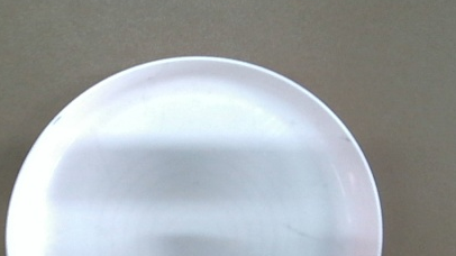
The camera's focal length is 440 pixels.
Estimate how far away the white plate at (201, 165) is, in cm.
21.5
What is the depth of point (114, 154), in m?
0.218
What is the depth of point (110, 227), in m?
0.226
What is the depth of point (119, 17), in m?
0.209
